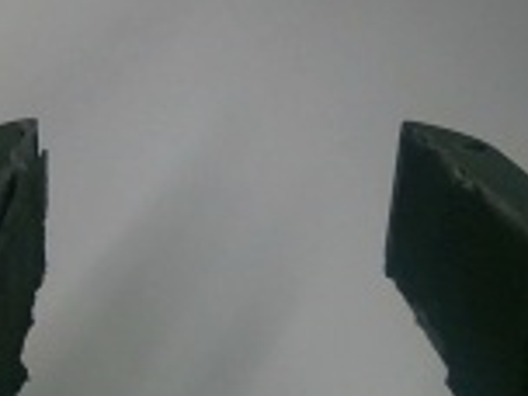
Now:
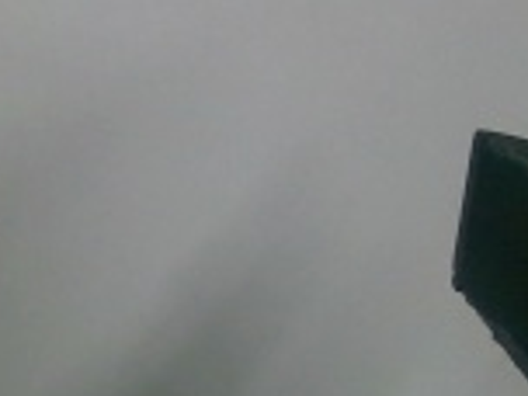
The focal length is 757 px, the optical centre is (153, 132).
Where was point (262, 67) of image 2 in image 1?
[222, 160]
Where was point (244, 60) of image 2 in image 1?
[205, 154]
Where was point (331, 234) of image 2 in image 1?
[298, 330]
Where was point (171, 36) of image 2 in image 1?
[133, 137]
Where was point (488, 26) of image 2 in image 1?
[436, 85]
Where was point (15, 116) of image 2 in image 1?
out of view
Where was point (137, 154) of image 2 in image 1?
[109, 270]
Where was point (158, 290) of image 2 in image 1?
out of view
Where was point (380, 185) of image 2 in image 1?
[341, 272]
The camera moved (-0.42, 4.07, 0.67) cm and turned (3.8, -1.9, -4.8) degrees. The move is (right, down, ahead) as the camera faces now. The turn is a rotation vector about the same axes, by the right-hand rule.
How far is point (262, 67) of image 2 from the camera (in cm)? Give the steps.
Same point in image 1: (222, 160)
Lens distortion: small
Without the rotation = (222, 160) rotated by (-3.8, 1.9, 4.8) degrees = (243, 217)
Shift in y = 217 − 67 = 150 px
Pixels from centre = 217 − 132 = 85 px
Depth = (focal length × move down − pixels from centre × move ahead) / shift = (757 × 4.07 − 85 × 0.67) / 150 = (3080.99 − 56.95) / 150 = 3024.04 / 150 = 20.2 cm
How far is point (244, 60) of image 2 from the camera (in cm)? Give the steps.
Same point in image 1: (205, 154)
Lens distortion: small
Without the rotation = (205, 154) rotated by (-3.8, 1.9, 4.8) degrees = (226, 210)
Shift in y = 210 − 60 = 150 px
Pixels from centre = 210 − 132 = 78 px
Depth = (focal length × move down − pixels from centre × move ahead) / shift = (757 × 4.07 − 78 × 0.67) / 150 = (3080.99 − 52.26) / 150 = 3028.73 / 150 = 20.2 cm
